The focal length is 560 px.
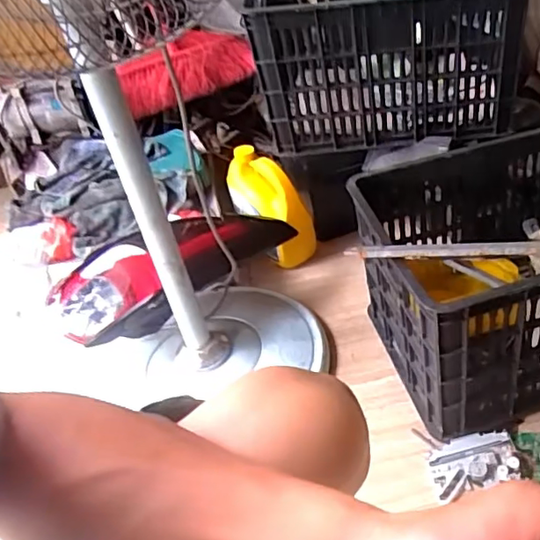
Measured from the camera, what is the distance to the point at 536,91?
147.8 centimetres

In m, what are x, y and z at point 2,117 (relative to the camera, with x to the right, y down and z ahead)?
(-0.500, -0.302, 1.251)

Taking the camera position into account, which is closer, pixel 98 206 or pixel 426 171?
pixel 426 171

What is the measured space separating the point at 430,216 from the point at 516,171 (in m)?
0.206

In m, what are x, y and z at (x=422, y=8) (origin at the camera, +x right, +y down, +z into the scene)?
(0.250, -0.422, 0.864)

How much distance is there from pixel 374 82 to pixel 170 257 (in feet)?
1.601

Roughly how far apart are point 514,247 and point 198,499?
48.0cm

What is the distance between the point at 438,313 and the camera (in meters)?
0.605

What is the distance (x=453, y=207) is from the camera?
0.939 metres

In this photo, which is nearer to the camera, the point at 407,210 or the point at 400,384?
the point at 400,384

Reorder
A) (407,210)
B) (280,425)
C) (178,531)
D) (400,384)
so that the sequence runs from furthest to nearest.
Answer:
(407,210), (400,384), (280,425), (178,531)

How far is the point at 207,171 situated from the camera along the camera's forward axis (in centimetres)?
119.5

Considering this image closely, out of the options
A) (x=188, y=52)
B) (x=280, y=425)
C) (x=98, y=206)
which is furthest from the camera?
(x=188, y=52)

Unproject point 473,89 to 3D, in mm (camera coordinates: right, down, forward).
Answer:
(397, -352, 1017)

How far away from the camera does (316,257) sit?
3.827 feet

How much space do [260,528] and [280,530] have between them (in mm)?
11

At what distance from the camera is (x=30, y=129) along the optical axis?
126.4cm

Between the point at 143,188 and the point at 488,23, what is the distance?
0.624m

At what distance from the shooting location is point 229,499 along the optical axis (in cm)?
26.0

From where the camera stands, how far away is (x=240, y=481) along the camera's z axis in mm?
264

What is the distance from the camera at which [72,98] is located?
1208 mm

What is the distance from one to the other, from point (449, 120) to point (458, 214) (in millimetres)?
213

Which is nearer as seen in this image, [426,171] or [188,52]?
[426,171]
